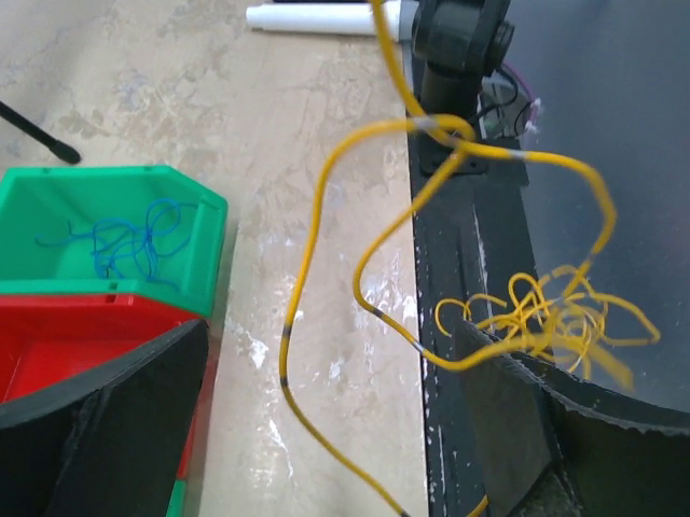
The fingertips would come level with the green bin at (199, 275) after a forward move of 15 centimeters.
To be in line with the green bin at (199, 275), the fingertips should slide 12 centimeters left.
